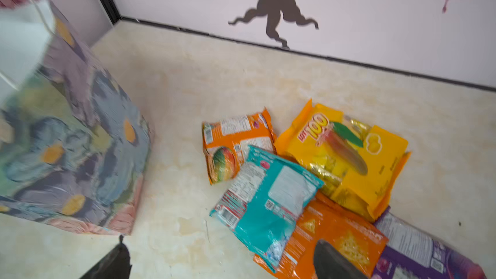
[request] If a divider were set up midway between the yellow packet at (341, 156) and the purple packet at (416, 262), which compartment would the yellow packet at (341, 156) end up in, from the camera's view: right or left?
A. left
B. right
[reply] A
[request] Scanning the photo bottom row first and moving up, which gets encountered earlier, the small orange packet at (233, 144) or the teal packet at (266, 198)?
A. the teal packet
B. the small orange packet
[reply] A
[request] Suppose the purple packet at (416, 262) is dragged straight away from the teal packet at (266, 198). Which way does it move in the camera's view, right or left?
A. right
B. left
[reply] A
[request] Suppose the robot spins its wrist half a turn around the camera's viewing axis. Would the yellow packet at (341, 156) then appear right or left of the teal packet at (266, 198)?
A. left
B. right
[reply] A
